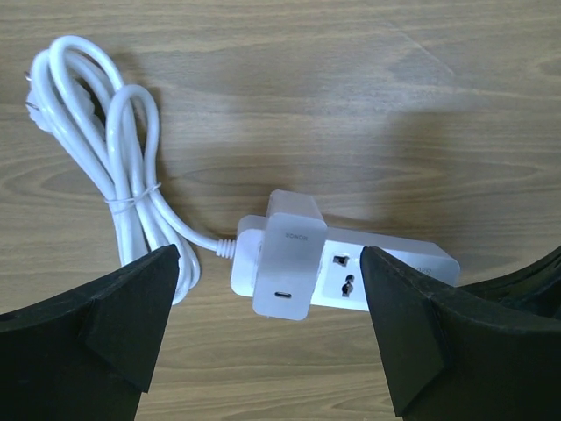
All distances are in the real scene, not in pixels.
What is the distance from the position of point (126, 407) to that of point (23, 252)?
0.200 meters

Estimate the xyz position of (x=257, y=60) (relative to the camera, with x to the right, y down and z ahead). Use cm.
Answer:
(-1.7, -10.0, 22.1)

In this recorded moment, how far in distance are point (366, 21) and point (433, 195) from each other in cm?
13.0

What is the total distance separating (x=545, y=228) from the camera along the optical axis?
0.272 meters

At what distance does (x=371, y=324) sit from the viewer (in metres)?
0.284

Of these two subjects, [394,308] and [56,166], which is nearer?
[394,308]

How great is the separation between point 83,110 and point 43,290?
0.148 metres

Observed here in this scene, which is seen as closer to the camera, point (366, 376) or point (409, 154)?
point (409, 154)

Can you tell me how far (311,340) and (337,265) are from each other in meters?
0.089

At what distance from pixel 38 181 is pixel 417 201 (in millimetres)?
269

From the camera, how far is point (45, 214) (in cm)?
23.7

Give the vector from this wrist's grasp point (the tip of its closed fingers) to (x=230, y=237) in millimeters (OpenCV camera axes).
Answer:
(-32, 0, 104)

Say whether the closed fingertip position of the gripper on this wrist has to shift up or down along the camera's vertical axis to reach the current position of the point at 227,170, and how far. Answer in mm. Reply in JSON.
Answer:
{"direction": "up", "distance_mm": 47}

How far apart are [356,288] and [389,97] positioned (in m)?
0.133

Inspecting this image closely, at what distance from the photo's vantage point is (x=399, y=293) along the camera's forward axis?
0.106 m

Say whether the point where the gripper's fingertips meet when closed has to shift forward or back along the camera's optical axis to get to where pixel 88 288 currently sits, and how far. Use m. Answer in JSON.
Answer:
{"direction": "back", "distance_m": 0.053}

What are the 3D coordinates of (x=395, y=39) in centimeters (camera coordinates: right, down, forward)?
(7.4, -11.6, 22.4)

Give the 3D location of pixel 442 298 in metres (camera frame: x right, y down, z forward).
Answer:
(0.041, 0.021, 0.088)

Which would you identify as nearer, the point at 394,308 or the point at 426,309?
the point at 426,309

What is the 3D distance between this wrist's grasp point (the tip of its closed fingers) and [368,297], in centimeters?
4.7

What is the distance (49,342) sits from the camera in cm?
6.9

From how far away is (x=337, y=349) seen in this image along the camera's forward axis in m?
0.288

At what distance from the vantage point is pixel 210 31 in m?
0.214

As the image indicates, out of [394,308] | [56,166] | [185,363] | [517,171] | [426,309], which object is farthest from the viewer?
[185,363]

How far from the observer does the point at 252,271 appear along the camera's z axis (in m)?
0.230

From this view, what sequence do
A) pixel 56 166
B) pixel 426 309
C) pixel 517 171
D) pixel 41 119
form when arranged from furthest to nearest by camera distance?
pixel 517 171
pixel 56 166
pixel 41 119
pixel 426 309

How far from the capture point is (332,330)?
11.12 inches
